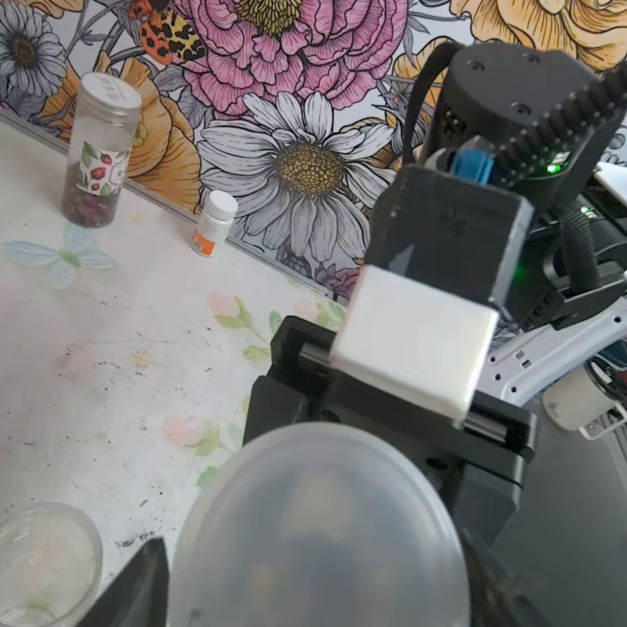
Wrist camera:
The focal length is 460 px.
To grasp the jar seen at [107, 112], the gripper must open about 6.6 cm.
The jar seen at [107, 112] appears at a camera distance of 49.4 cm.
In real life, the jar seen at [107, 112] is about 17.3 cm long.
